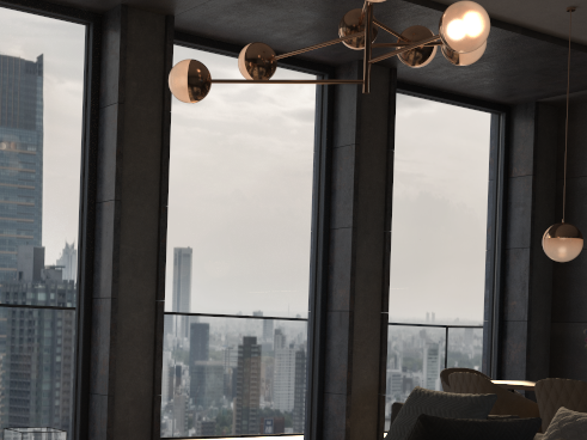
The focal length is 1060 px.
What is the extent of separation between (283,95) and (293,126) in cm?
23

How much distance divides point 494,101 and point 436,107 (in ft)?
1.99

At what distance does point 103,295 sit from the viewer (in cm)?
650

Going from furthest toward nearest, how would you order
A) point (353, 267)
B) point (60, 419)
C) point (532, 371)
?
point (532, 371) → point (353, 267) → point (60, 419)

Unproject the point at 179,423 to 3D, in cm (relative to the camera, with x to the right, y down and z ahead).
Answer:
(-76, 137, 699)

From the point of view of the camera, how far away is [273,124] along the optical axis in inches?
301

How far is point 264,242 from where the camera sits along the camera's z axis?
7.52 metres

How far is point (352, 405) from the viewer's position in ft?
24.8

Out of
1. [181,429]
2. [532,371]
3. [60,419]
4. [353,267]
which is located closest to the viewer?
[60,419]

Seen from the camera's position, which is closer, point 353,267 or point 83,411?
point 83,411

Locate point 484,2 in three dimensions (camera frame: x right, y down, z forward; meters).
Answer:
(1.15, -1.29, 6.62)

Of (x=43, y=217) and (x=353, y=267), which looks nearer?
(x=43, y=217)

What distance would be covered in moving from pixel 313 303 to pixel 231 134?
137 cm

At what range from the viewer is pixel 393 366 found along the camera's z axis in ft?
26.9

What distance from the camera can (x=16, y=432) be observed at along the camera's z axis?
4163mm

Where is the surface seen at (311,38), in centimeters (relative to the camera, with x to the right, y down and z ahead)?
(12, -120, 728)

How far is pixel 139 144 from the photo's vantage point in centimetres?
666

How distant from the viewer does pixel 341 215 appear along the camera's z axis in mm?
7742

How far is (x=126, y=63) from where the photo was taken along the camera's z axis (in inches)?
260

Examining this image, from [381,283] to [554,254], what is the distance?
166cm

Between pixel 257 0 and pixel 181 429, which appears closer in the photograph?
pixel 257 0

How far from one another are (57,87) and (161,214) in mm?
1010

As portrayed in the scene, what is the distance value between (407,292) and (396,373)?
0.65 metres
